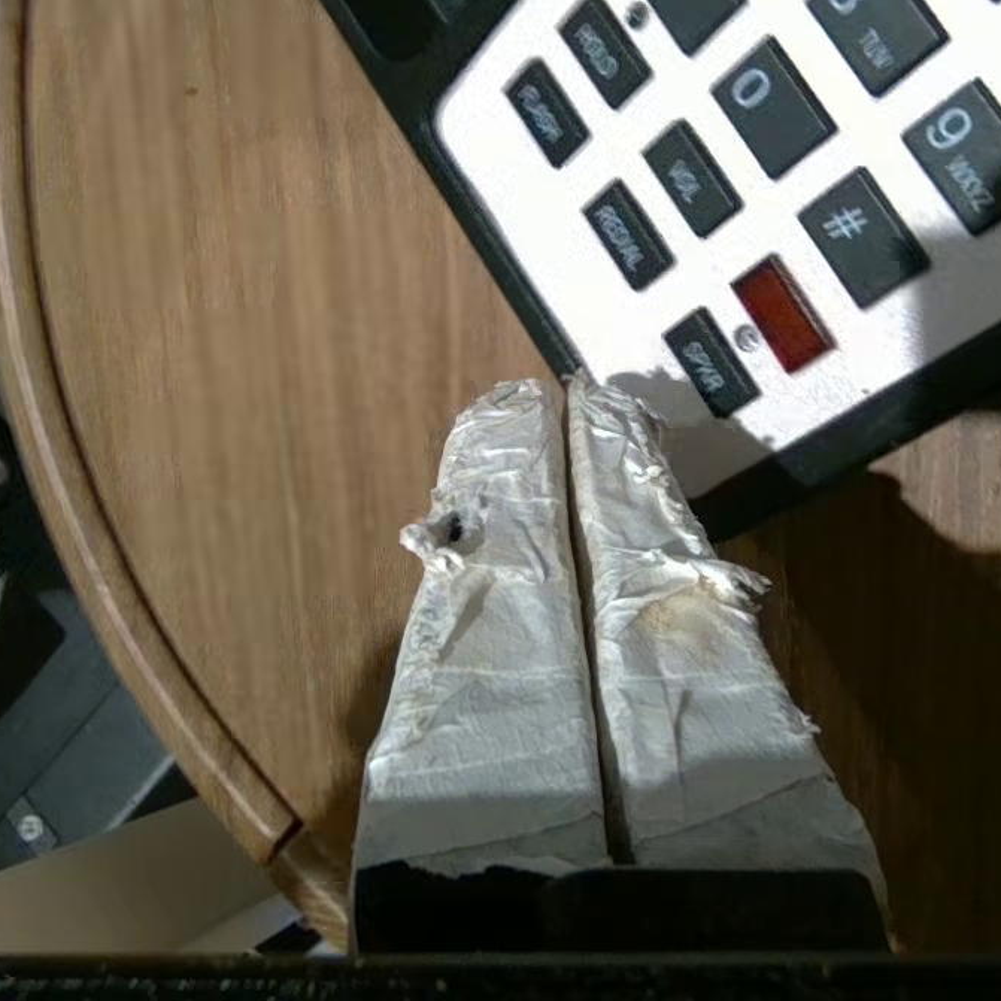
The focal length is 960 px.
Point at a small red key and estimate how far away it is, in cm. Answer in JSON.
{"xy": [780, 305], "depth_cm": 12.6}
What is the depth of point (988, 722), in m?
0.16
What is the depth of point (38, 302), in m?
0.27
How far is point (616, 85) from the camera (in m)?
0.13
